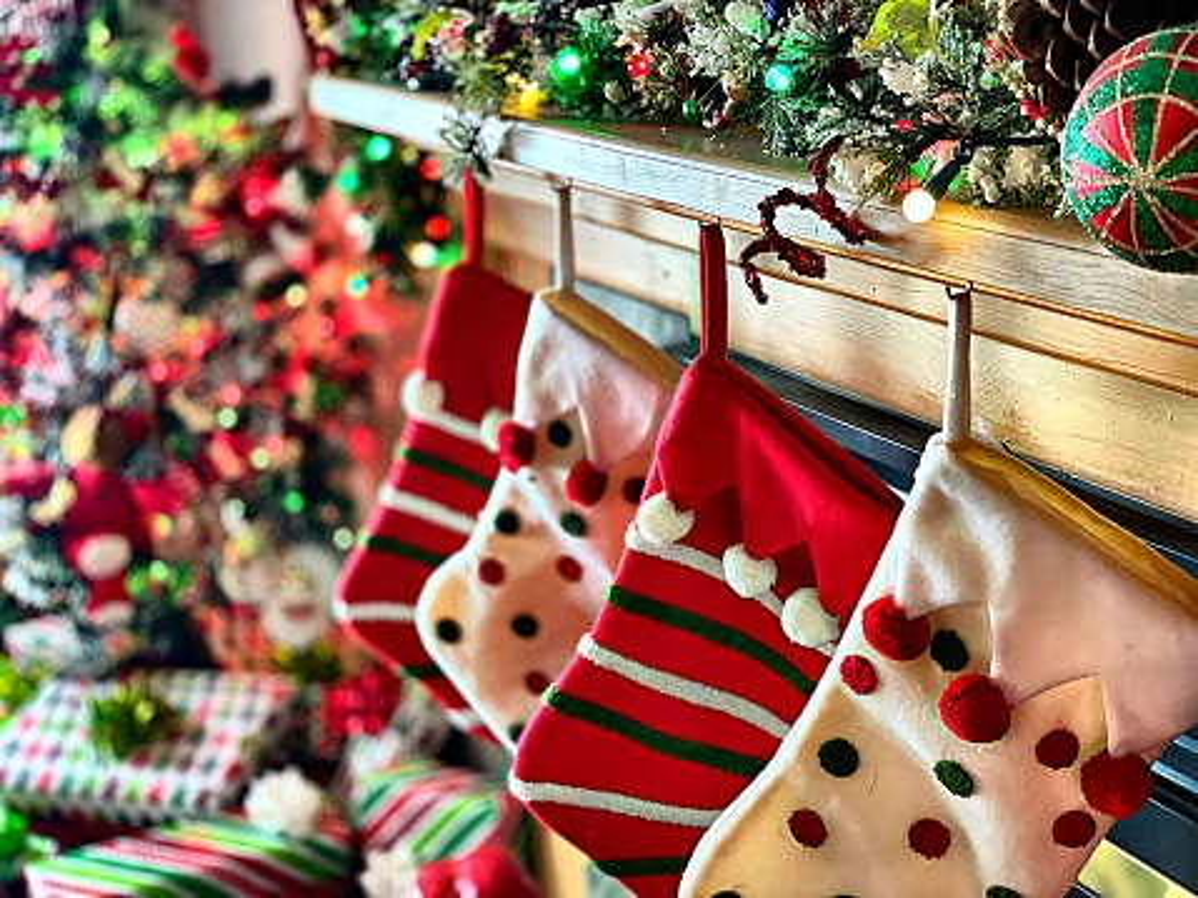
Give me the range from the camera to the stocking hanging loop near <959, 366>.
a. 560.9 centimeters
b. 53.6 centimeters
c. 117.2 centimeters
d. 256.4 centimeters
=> c. 117.2 centimeters
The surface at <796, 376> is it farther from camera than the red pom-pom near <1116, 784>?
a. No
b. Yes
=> b. Yes
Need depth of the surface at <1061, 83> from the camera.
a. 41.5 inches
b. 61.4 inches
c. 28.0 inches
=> a. 41.5 inches
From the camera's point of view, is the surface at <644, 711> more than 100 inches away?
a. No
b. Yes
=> a. No
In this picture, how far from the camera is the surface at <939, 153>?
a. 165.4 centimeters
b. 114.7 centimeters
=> b. 114.7 centimeters
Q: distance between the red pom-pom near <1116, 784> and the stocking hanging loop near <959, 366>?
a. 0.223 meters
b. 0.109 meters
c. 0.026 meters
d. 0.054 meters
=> a. 0.223 meters
